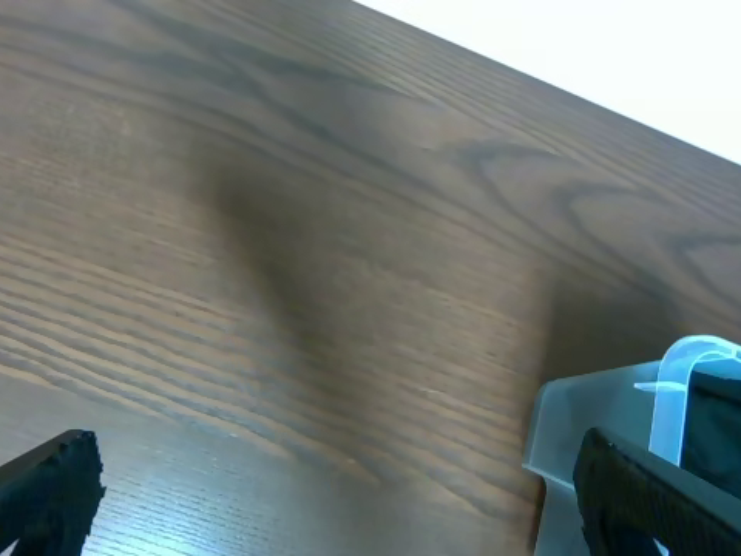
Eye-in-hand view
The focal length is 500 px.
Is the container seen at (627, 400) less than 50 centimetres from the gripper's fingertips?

Yes

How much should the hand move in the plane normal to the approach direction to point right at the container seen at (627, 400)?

Right 16.1 centimetres, down 10.4 centimetres

